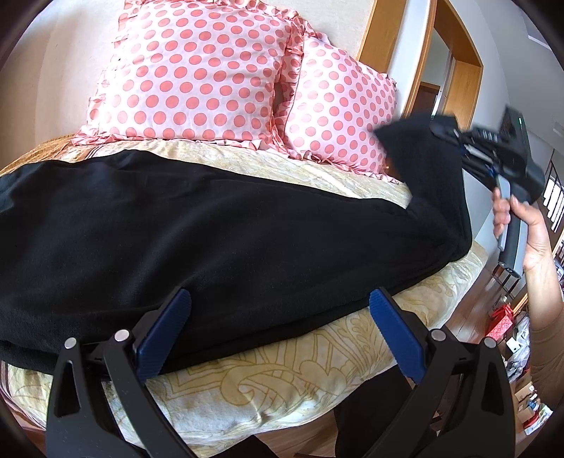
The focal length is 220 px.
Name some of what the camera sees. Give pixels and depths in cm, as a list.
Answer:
- bed (282, 356): 10.1 cm
- black pants (197, 229): 15.8 cm

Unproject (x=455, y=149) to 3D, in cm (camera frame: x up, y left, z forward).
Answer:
(10.1, -21.8, 19.1)

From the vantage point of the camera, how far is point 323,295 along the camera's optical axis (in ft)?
0.46

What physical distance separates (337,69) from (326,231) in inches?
20.08

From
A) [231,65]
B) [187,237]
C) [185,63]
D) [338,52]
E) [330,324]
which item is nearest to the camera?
[330,324]

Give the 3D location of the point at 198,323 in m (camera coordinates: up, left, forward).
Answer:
(-0.049, 0.043, 0.099)

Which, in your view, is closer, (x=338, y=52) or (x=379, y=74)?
(x=338, y=52)

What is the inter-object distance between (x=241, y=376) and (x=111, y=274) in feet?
0.31

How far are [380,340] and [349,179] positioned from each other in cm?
40.7

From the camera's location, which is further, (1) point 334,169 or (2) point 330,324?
(1) point 334,169

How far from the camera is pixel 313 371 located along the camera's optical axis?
97 millimetres

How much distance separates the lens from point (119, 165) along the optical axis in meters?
0.18

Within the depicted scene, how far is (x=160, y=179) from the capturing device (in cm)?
19.7

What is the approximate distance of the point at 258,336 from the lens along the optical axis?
0.10m

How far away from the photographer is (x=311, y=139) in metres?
0.52

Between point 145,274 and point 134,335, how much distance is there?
54 mm

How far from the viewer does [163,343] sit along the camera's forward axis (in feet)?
0.23

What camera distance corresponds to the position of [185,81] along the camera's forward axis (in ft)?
1.11
